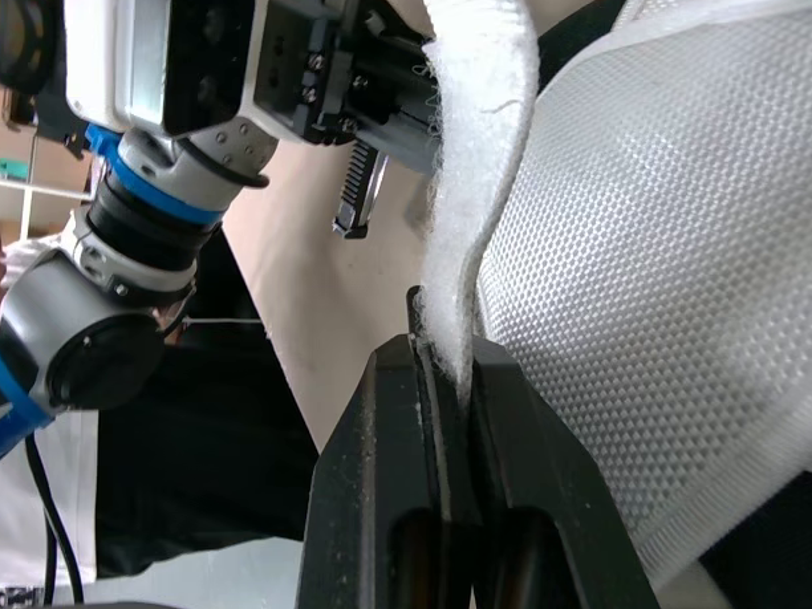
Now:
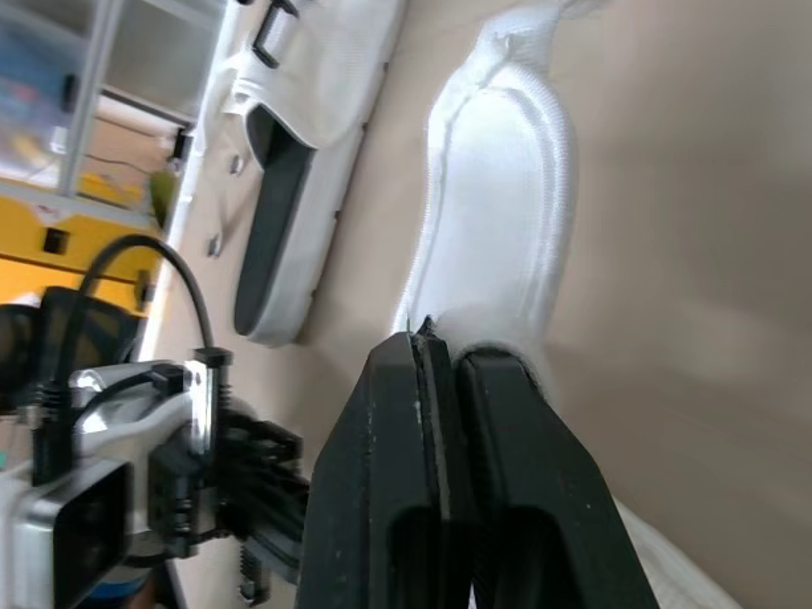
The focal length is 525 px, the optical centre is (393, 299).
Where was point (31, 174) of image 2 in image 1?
out of view
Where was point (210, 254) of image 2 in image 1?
out of view
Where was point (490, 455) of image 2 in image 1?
on the gripper
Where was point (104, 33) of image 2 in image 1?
out of view
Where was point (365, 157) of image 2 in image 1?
out of view
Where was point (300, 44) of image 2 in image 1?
out of view
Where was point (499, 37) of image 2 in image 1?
out of view
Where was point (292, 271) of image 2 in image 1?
out of view
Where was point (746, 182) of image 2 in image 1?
out of view
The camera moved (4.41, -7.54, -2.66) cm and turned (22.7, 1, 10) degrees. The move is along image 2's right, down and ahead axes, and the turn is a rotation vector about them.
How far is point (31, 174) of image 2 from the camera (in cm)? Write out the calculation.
Match in image 1: out of view, so can't triangulate
Depth ~ 107.3 cm
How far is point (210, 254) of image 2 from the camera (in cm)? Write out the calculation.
Match in image 1: out of view, so can't triangulate
Depth ~ 50.1 cm
